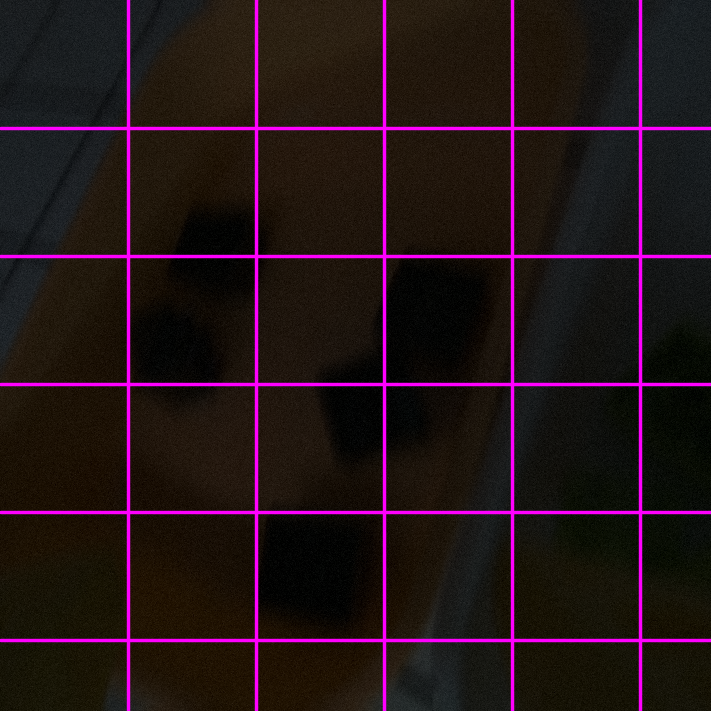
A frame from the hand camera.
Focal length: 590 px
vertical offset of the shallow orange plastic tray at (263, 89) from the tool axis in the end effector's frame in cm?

Up: 6.5 cm

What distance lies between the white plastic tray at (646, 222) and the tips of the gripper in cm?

17.8 cm

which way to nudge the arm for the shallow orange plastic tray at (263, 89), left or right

Left

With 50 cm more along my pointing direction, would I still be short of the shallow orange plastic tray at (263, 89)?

No

